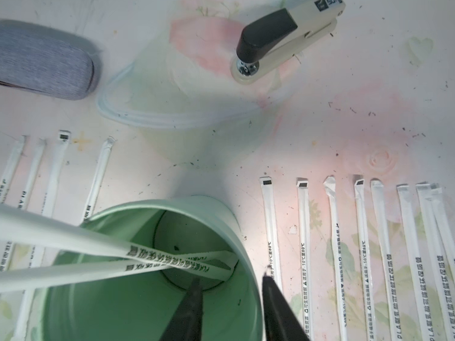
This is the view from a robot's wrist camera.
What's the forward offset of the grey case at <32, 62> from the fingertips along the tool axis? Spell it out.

eight inches

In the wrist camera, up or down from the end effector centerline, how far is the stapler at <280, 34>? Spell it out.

up by four inches

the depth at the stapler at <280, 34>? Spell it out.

nine inches

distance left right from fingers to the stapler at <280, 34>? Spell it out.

right by two inches

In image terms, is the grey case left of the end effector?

yes

